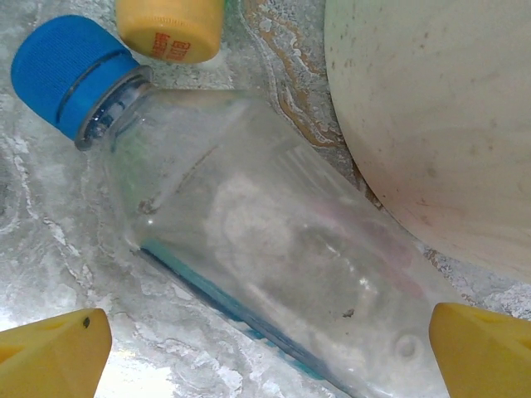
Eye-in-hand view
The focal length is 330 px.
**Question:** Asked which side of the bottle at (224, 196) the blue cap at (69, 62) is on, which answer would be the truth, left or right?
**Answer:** Left.

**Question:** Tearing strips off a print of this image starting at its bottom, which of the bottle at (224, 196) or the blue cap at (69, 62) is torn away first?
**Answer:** The bottle.

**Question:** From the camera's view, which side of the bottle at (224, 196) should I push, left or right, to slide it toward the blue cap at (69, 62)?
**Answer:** Right.

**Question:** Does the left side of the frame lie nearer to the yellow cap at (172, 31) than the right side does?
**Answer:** Yes.

